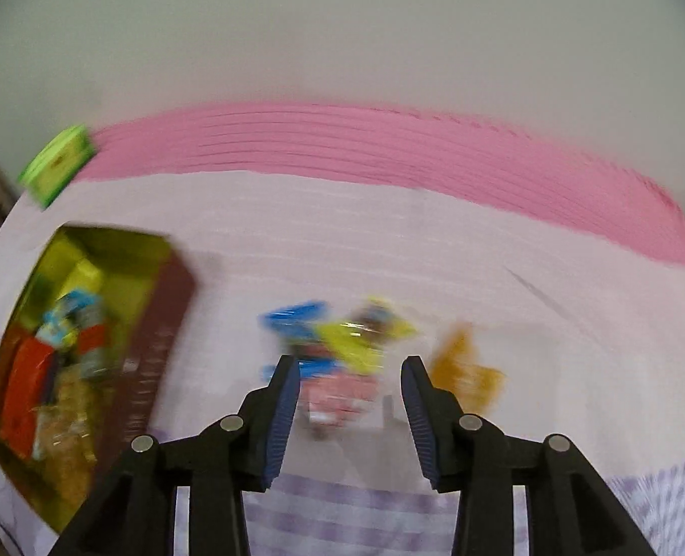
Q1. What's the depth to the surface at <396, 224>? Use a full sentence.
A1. The camera sees the surface at <396, 224> at a depth of 254 mm.

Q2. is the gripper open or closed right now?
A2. Open

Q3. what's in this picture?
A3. A black two-finger gripper is over a cloth-covered surface with a few colourful wrapped packets, next to an open box holding more of them.

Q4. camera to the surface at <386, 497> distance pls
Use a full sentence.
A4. The depth of the surface at <386, 497> is 148 mm.

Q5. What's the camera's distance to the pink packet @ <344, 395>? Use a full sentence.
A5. Along the camera's viewing axis, the pink packet @ <344, 395> is 162 mm out.

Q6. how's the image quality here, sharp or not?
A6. Blurry, especially the packets and box

